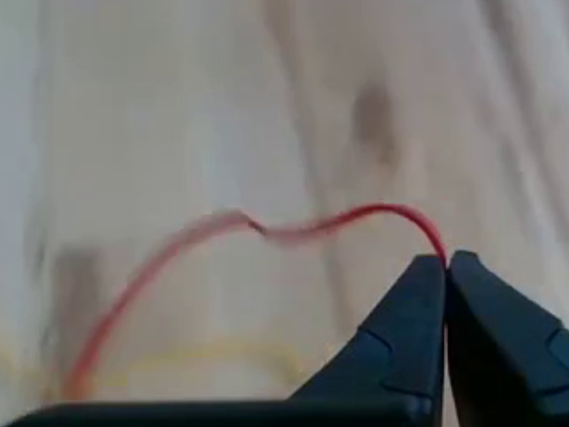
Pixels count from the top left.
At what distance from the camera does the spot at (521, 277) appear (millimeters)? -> 205
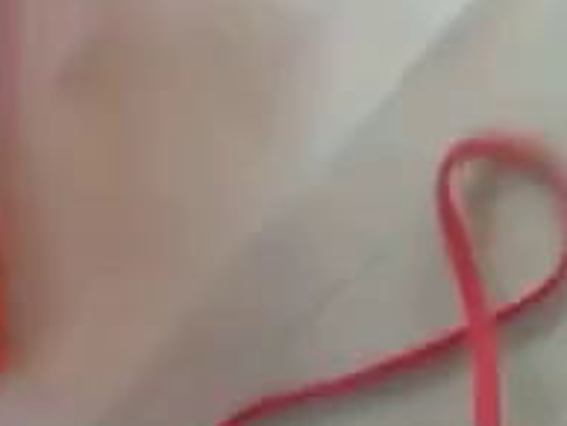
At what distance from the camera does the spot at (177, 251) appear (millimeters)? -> 155
